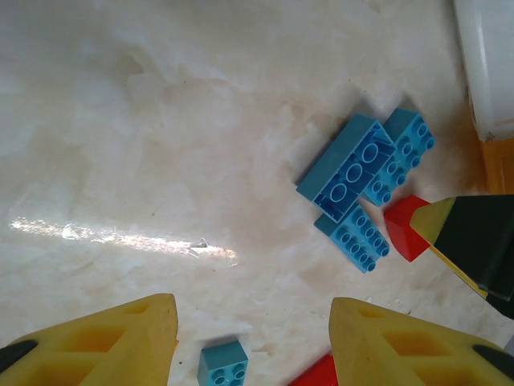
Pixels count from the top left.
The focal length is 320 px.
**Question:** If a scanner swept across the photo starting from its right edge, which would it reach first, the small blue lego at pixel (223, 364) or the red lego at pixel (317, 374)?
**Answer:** The red lego.

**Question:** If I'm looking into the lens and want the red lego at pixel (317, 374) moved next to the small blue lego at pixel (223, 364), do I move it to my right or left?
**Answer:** Right.

